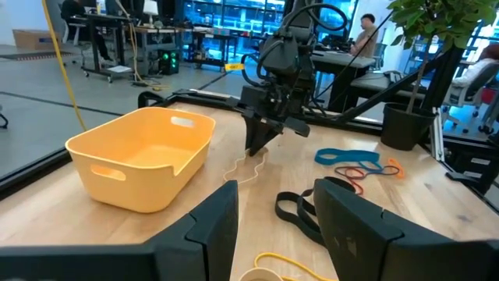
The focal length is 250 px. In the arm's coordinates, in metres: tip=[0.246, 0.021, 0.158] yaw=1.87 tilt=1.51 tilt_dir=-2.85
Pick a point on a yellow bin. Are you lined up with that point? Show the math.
Yellow bin: pixel (139, 155)
Going straight down, the gripper lands: below the image
Error right in the image: about -0.191 m
Error up in the image: about 0.304 m
Image right, in the arm's axes = (cos(yaw), sin(yaw)) = (cos(1.87), sin(1.87)) = (-0.295, 0.956)
Image up, in the arm's axes = (-sin(yaw), cos(yaw)) = (-0.956, -0.295)
Move = error right * image right + error up * image up = -0.191 * (-0.295, 0.956) + 0.304 * (-0.956, -0.295) = (-0.234, -0.272) m
Goal = tip + move = (0.246, 0.021) + (-0.234, -0.272) = (0.012, -0.251) m
Distance to move = sqrt((-0.234)^2 + (-0.272)^2) = 0.359 m
Lined up (within 0.02 m)? 0.359 >= 0.02, so no
